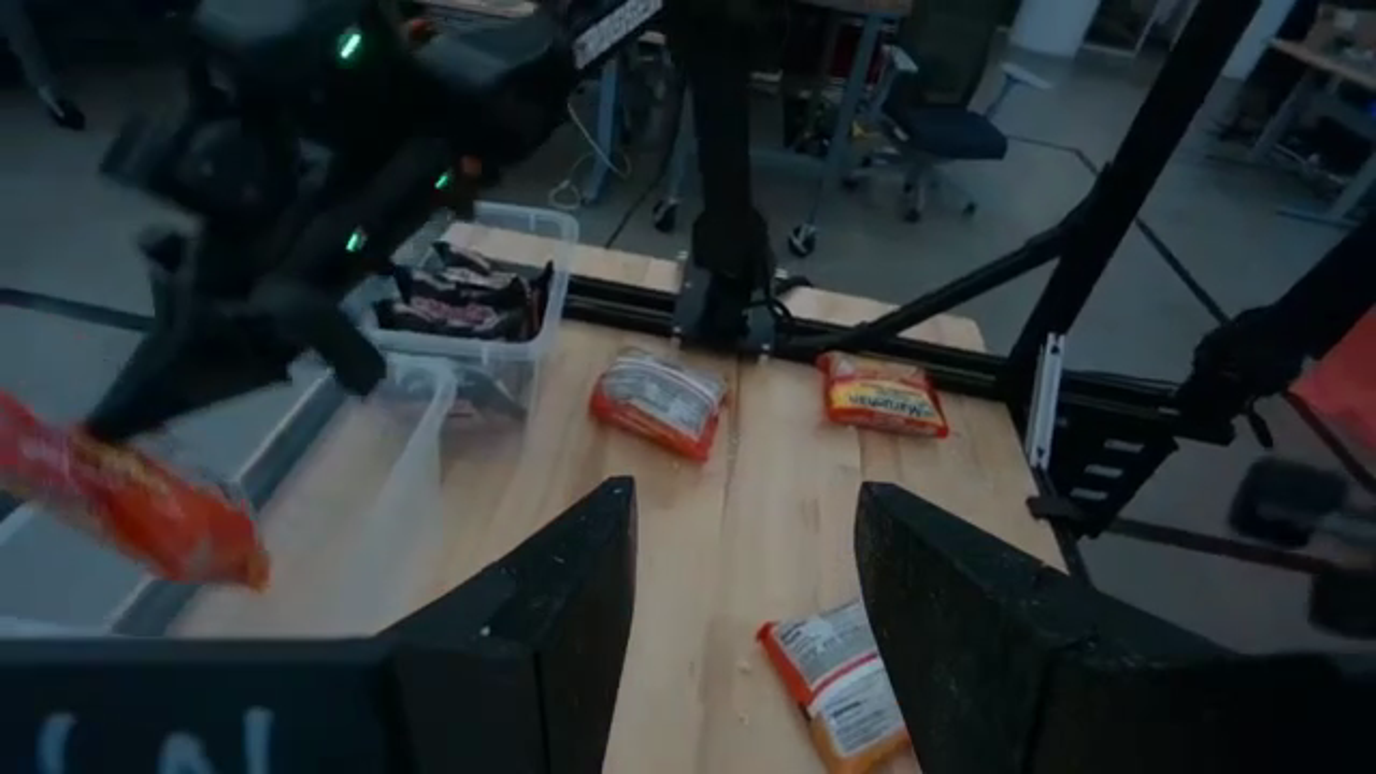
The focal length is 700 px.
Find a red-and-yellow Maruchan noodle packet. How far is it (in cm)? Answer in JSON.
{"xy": [151, 512], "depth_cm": 30.6}
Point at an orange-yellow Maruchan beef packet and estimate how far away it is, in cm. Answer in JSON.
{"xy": [820, 646], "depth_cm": 51.0}
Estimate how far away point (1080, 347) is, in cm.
275.4
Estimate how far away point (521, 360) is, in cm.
54.9
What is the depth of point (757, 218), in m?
0.756
